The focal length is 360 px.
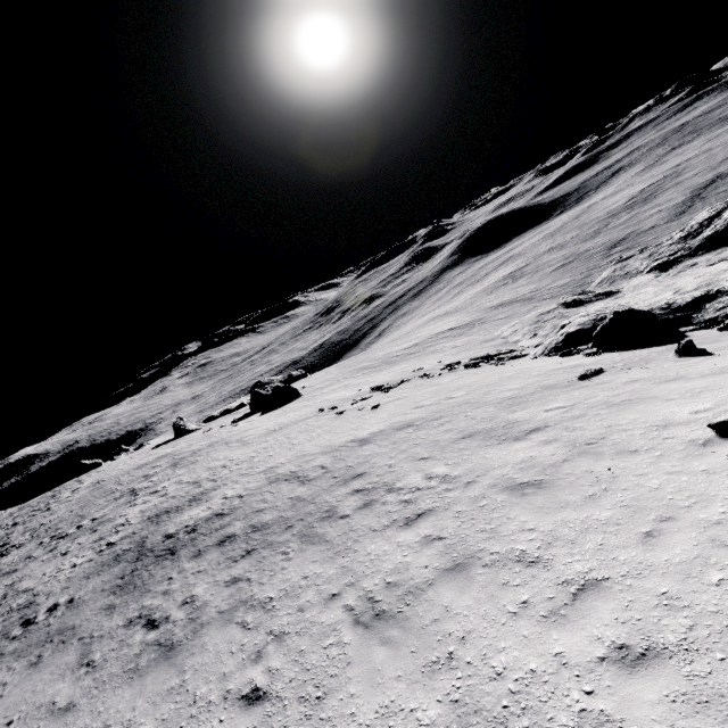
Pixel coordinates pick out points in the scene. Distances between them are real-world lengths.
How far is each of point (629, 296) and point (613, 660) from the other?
31799 mm

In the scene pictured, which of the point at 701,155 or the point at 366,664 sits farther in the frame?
the point at 701,155

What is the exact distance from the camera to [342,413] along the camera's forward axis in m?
23.7

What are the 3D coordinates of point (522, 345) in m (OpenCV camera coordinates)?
(13.16, -1.56, 30.19)

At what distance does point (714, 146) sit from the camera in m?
73.1

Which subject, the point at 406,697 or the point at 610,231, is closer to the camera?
the point at 406,697

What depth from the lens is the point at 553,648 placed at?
4566 millimetres

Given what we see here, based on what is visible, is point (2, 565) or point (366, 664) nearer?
point (366, 664)

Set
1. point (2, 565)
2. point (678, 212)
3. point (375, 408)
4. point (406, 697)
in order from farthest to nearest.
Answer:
point (678, 212) → point (2, 565) → point (375, 408) → point (406, 697)

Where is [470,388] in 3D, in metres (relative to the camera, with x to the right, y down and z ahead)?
(5.48, 1.26, 18.77)

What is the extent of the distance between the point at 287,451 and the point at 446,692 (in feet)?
50.5

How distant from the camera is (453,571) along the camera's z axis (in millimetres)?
6695

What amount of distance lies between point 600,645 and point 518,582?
1.57 metres

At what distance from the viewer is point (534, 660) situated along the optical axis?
180 inches

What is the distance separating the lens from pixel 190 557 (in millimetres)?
12578

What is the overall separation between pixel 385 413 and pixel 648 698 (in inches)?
636

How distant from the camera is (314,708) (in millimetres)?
5504

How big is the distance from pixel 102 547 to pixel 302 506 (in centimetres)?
1273

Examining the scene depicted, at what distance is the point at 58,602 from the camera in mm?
14414

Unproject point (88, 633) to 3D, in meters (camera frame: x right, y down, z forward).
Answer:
(-8.42, 8.22, 11.12)

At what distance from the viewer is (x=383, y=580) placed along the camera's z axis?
733 centimetres

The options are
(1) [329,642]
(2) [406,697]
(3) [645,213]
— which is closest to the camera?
(2) [406,697]

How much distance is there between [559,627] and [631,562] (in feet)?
4.65
